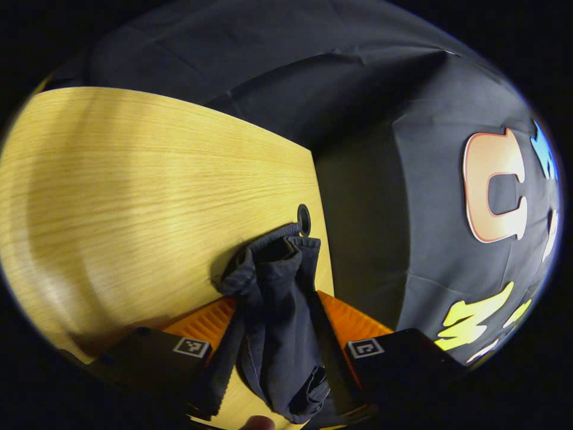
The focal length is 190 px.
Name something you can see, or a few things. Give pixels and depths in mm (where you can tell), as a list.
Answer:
- table (130, 197): 84 mm
- jeans (276, 298)
- black cloth wall (381, 197): 321 mm

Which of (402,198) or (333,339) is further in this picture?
(402,198)

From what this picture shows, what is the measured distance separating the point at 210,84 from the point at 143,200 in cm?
38.0

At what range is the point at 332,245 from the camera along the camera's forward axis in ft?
1.328

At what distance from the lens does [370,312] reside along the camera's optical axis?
1.226 feet

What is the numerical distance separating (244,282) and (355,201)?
29.9 cm

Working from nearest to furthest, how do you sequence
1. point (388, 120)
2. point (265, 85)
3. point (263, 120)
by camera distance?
1. point (388, 120)
2. point (265, 85)
3. point (263, 120)

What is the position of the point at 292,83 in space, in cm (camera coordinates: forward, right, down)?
(32.9, 1.5, -33.2)

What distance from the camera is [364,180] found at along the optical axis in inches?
13.14

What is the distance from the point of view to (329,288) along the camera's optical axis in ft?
1.269

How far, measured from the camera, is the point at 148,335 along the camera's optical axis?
5.0 centimetres

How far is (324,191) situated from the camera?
39.1cm

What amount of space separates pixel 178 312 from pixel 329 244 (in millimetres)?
358

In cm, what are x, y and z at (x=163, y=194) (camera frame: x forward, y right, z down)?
(10.6, -8.0, -1.5)

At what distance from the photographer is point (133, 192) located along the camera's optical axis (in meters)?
0.086

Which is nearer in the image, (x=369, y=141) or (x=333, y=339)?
(x=333, y=339)

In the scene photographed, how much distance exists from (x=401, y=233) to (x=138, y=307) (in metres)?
0.381

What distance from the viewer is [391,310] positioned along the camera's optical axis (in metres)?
0.341
